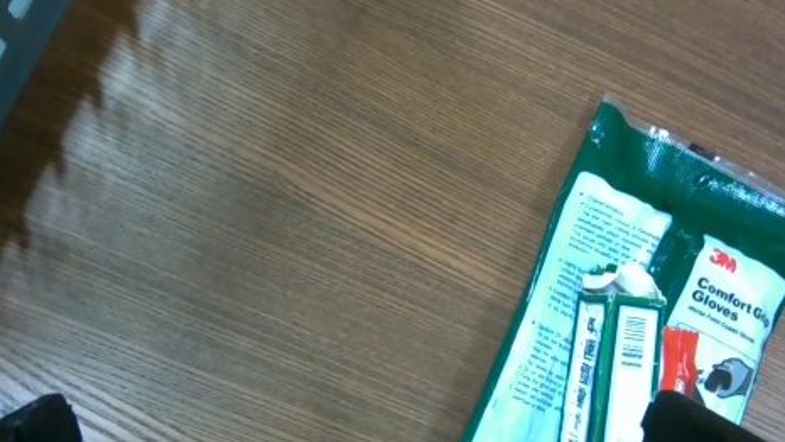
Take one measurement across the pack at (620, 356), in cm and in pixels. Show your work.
Physical size ≈ 12.5 cm
Endpoints: (516, 314), (745, 407)
Size in the image = √((745 − 516)² + (407 − 314)²) = 247 px
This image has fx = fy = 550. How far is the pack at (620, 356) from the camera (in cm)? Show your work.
Distance = focal length × physical size / size in the image = 550 × 12.5 / 247 = 27.8 cm
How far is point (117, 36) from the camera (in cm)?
26.6
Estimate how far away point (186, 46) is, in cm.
26.9
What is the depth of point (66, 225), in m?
0.257
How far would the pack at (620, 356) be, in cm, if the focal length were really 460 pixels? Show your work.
Distance = focal length × physical size / size in the image = 460 × 12.5 / 247 = 23.3 cm
